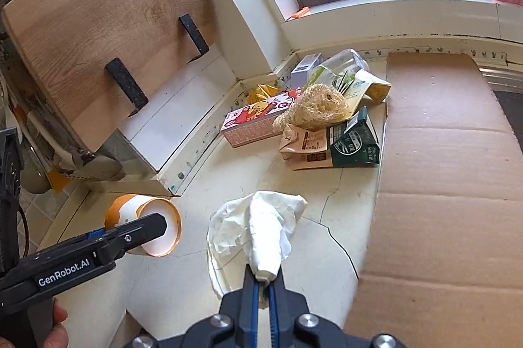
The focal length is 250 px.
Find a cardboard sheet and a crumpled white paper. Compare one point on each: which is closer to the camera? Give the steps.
Cardboard sheet: pixel (445, 190), depth ≈ 17.4 cm
Crumpled white paper: pixel (261, 226), depth ≈ 12.6 cm
Compare the depths: 12.6 < 17.4
Closer: crumpled white paper
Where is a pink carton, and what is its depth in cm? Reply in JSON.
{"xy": [256, 118], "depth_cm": 33.2}
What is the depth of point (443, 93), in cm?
24.0
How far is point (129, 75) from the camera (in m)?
0.25
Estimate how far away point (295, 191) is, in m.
0.27
